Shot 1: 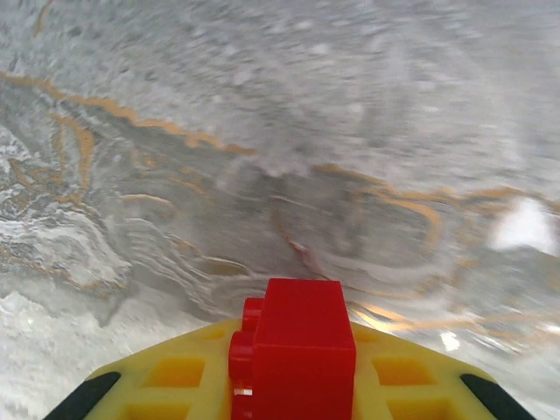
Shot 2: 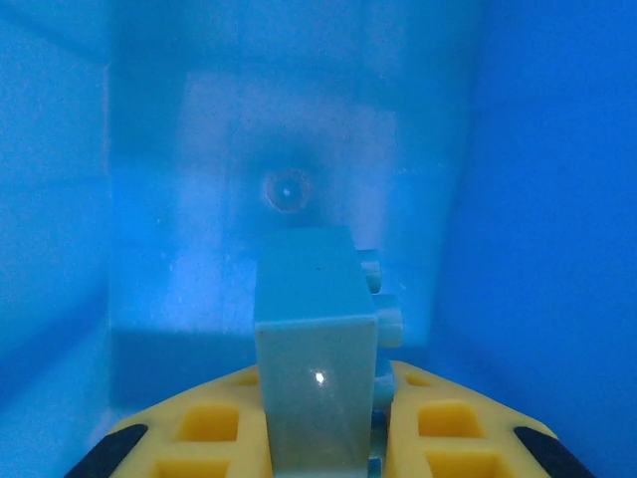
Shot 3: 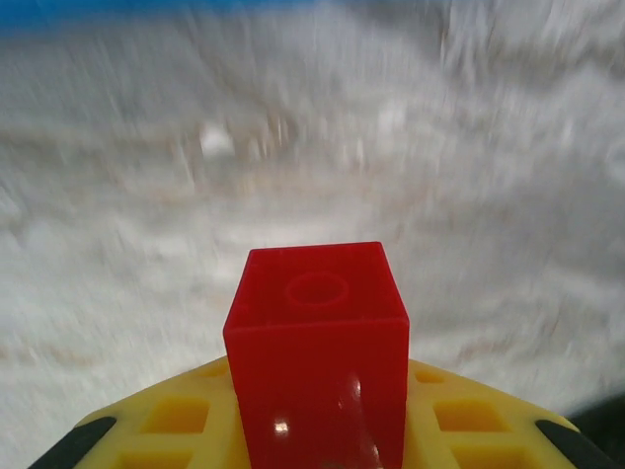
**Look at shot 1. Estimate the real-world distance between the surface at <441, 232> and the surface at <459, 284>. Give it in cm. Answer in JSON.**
{"estimate_cm": 1.9}

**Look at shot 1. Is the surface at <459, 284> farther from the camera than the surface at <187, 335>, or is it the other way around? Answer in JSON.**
{"estimate": "surface at <459, 284>"}

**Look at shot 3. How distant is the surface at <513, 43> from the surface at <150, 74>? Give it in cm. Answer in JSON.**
{"estimate_cm": 28.7}

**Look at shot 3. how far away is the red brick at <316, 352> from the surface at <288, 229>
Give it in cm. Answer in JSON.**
{"estimate_cm": 21.6}

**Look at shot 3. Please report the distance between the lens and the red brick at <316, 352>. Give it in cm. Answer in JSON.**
{"estimate_cm": 6.5}

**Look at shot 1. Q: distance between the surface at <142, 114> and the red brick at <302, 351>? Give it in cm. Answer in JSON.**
{"estimate_cm": 7.5}

